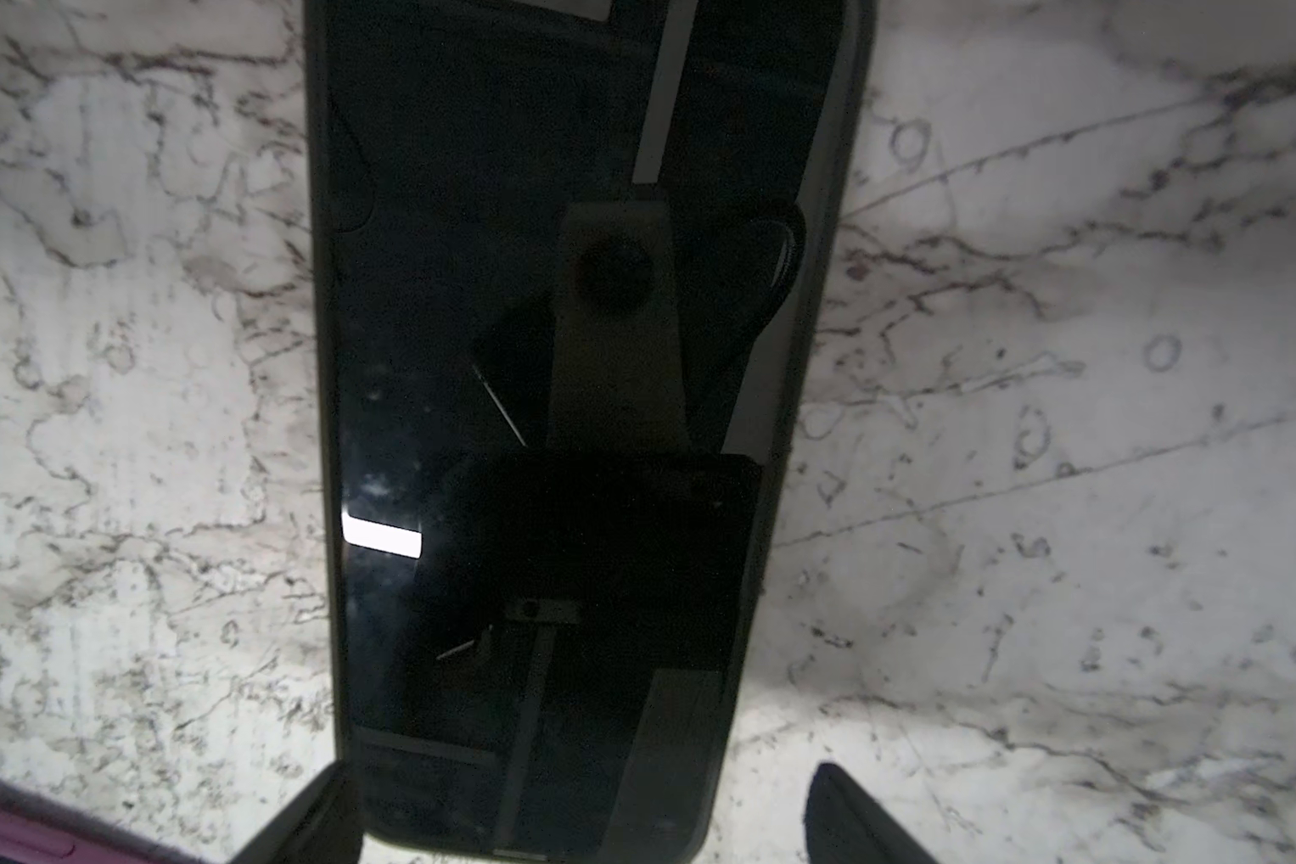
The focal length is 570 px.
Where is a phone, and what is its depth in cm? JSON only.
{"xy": [578, 152], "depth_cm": 8.7}
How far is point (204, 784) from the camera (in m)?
0.125
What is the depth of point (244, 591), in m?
0.111
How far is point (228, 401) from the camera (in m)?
0.101
